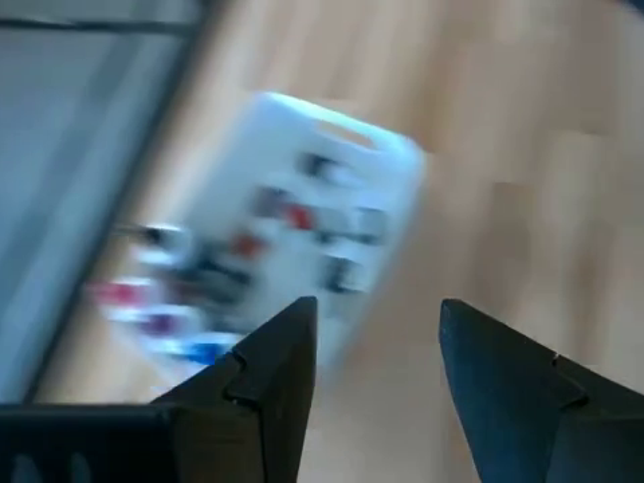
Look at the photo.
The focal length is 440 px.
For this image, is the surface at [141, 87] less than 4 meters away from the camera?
Yes
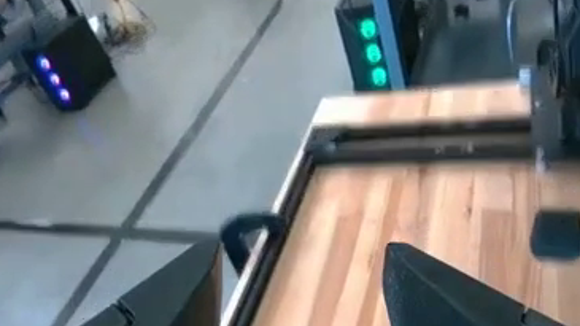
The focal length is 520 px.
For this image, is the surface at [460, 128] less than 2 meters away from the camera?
Yes
